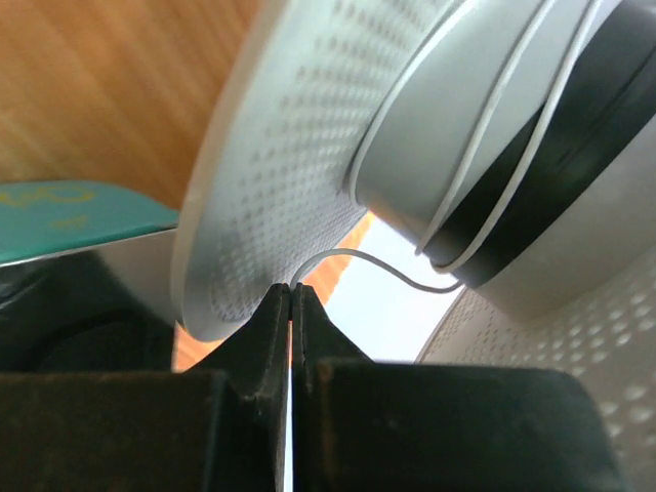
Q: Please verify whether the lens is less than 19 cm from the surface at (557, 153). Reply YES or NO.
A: YES.
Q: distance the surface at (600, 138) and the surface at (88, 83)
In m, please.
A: The distance is about 0.123 m.
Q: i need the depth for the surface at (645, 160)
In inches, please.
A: That's 4.1 in.
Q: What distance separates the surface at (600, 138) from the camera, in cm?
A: About 10.6 cm.
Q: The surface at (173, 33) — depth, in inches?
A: The surface at (173, 33) sits about 4.8 in away.
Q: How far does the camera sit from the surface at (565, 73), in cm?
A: Around 10.4 cm.
